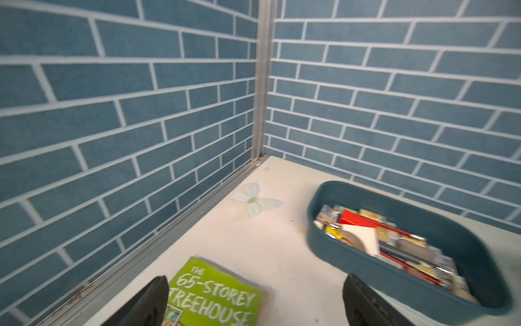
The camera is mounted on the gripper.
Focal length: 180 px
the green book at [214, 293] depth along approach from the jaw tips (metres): 0.087
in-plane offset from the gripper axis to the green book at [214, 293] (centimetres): left 5.3 / down 15.2
